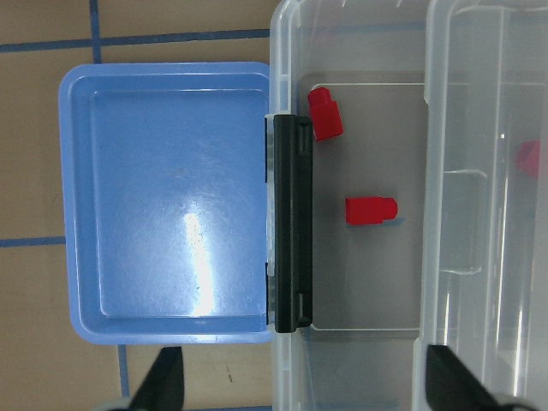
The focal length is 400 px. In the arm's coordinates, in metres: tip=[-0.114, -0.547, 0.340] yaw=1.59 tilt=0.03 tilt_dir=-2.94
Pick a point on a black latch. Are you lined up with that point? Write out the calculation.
Black latch: pixel (292, 128)
Spot straight below the gripper: (292, 261)
Offset right in the picture ~ 0.000 m
Offset up in the picture ~ 0.108 m
Picture right, in the arm's axes = (cos(yaw), sin(yaw)) = (cos(1.59), sin(1.59)) = (-0.019, 1.000)
Picture up, in the arm's axes = (-sin(yaw), cos(yaw)) = (-1.000, -0.019)
Move = offset right * picture right + offset up * picture up = 0.000 * (-0.019, 1.000) + 0.108 * (-1.000, -0.019) = (-0.108, -0.002) m
Target = tip + move = (-0.114, -0.547) + (-0.108, -0.002) = (-0.222, -0.549) m
Length of the move = sqrt((-0.108)**2 + (-0.002)**2) = 0.108 m
Lined up (within 0.02 m)? 0.108 >= 0.02, so no
